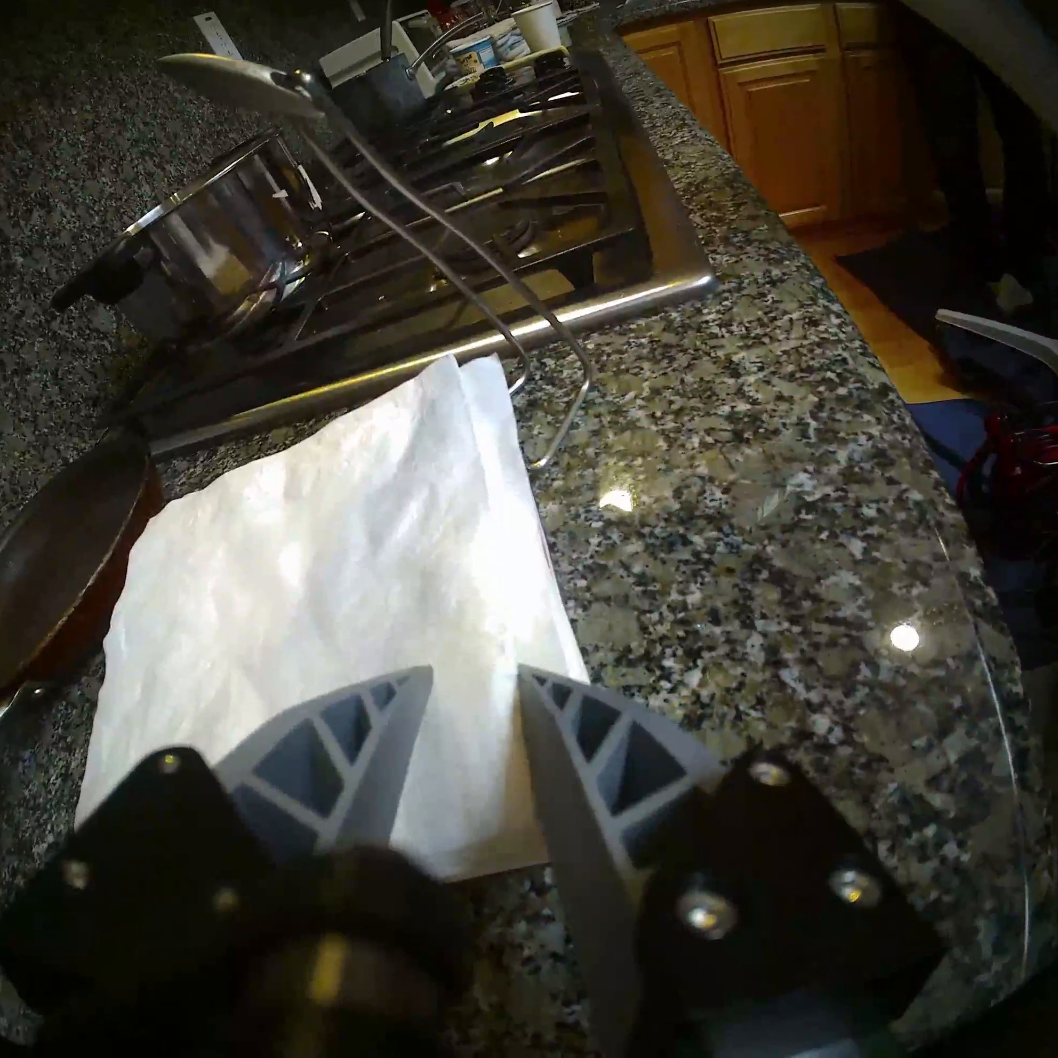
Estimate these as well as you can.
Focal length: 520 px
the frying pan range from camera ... 12.8 inches
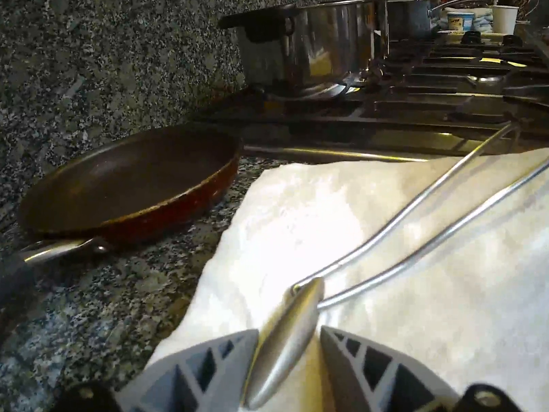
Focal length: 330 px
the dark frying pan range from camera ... 12.4 inches
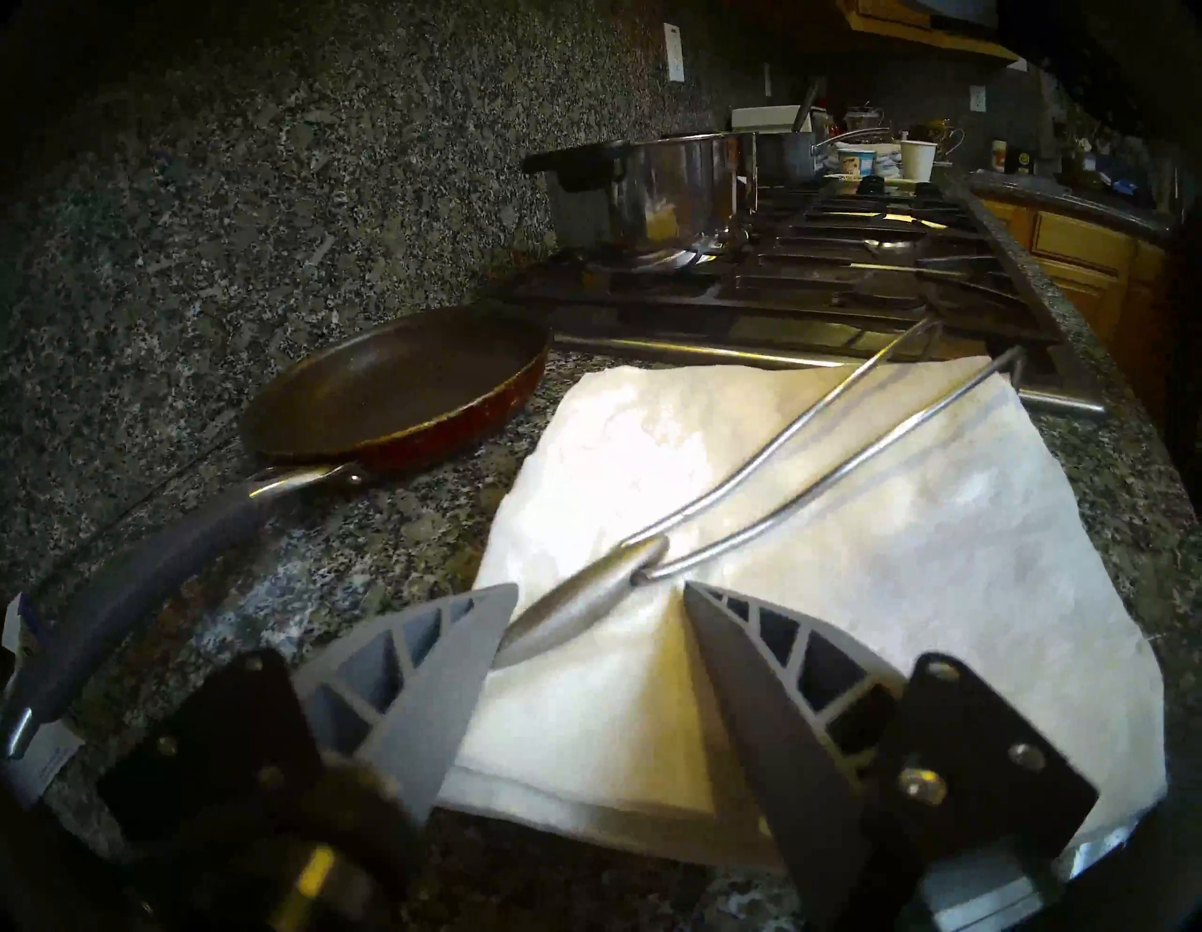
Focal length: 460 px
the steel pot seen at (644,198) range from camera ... 13.6 inches
